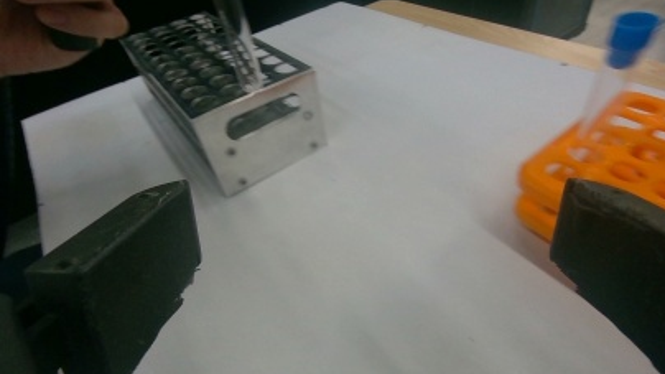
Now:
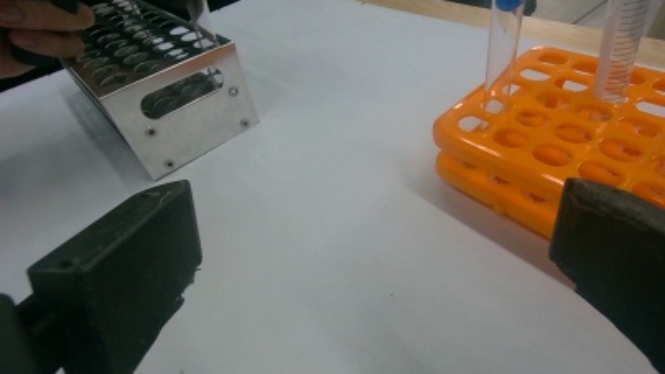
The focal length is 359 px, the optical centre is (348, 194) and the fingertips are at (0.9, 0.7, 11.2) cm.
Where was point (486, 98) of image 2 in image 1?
[574, 144]
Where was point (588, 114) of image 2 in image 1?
out of view
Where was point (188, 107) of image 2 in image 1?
[266, 129]
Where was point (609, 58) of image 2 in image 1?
out of view
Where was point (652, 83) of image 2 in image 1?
out of view
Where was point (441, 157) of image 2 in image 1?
[522, 200]
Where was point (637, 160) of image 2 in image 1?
out of view
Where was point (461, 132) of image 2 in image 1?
[545, 177]
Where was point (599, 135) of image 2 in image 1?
out of view
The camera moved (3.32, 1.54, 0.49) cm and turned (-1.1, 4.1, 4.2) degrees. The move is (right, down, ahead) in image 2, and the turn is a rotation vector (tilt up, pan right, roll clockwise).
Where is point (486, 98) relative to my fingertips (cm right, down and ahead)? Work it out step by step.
In image 1: (574, 144)
Lens distortion: small
Corrected for the turn = (574, 144) rotated by (1.1, -4.1, -4.2) degrees = (536, 124)
Disparity in x = 536 − 486 = 50 px
Pixels from centre = 536 − 348 = 188 px
Depth = (focal length × move right − pixels from centre × move ahead) ÷ disparity = (359 × 3.32 − 188 × 0.49) ÷ 50 = (1191.88 − 92.12) ÷ 50 = 1099.76 ÷ 50 = 22.0 cm
Right of the camera = (x − centre x) × depth ÷ focal length = (486 − 348) × 22.0 ÷ 359 = 8.5 cm
Down from the camera = (y − centre y) × depth ÷ focal length = (98 − 194) × 22.0 ÷ 359 = -5.9 cm
From the fingertips = (right, down, depth) − fingertips = (8.5, -5.9, 22.0) − (0.9, 0.7, 11.2) = (7.6, -6.6, 10.8) cm
Between the fingers? no
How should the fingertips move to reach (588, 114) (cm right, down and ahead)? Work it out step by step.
In image 1: out of view, so can't triangulate
Depth ≈ 19.8 cm
Right of the camera ≈ 13.4 cm
Down from the camera ≈ -4.4 cm
From the fingertips = (right, down, depth) − fingertips = (13.4, -4.4, 19.8) − (0.9, 0.7, 11.2) = (12.5, -5.1, 8.6) cm
Between the fingers? no
